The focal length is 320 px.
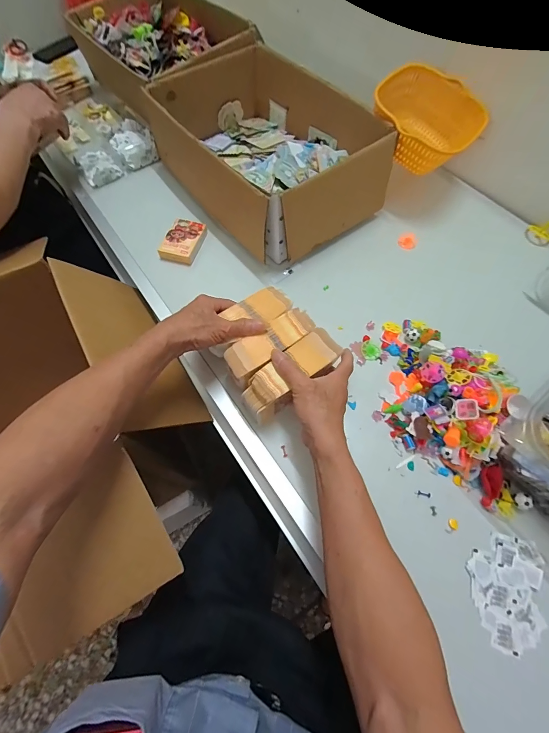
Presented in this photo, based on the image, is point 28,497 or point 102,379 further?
point 102,379

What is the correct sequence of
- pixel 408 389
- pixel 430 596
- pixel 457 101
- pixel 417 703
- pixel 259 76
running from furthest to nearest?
pixel 259 76, pixel 457 101, pixel 408 389, pixel 430 596, pixel 417 703

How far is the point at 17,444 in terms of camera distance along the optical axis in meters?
0.25

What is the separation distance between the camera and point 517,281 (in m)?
0.61

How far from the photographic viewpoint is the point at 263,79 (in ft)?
2.51

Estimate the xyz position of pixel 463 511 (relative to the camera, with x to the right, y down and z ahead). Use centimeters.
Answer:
(25.4, 19.4, 43.0)

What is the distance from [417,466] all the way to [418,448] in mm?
26

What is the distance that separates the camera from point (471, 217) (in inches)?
27.18

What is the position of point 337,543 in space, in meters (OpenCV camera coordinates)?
(0.064, 0.179, 0.325)

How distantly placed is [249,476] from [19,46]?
1.47 meters

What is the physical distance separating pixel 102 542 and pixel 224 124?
929mm

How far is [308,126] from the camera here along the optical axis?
0.73 m

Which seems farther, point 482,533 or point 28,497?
point 482,533

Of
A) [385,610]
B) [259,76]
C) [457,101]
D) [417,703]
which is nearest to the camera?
[417,703]

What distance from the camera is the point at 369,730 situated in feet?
0.83

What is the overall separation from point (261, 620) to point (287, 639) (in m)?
0.04

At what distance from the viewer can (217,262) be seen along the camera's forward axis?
0.81m

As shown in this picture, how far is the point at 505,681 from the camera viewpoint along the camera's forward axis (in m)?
0.41

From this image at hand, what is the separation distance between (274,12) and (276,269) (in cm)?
82.6

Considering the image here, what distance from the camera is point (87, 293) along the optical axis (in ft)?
1.78

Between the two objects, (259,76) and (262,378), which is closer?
(262,378)

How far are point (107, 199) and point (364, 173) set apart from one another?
0.58 metres

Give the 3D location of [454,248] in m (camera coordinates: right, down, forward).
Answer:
(0.380, -0.247, 0.675)
